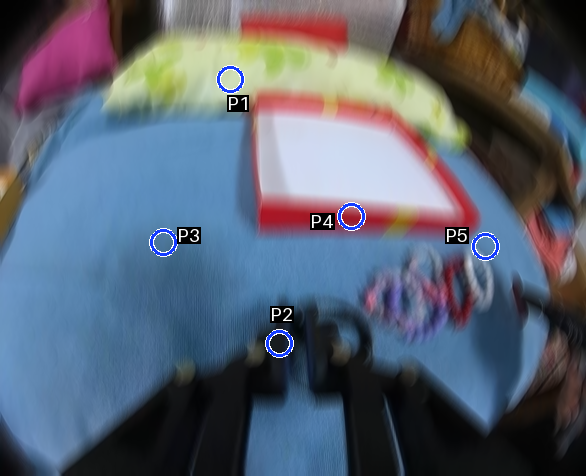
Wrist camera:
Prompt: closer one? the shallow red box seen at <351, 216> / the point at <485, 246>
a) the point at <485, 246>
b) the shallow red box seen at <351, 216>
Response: b

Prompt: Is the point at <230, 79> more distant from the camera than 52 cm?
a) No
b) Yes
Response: a

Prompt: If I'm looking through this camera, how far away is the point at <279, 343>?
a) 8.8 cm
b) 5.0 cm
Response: a

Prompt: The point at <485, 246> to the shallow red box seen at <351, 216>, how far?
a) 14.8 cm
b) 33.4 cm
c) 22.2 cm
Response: c

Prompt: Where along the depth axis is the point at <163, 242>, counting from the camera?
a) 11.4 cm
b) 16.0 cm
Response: b

